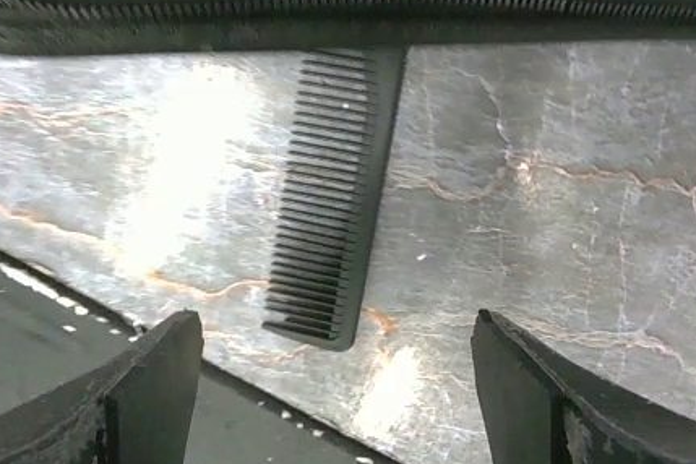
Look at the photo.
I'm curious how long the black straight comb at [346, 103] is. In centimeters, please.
8.7 centimetres.

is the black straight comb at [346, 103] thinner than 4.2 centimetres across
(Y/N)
Y

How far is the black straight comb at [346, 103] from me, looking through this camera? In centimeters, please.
It's about 17.8 centimetres away.

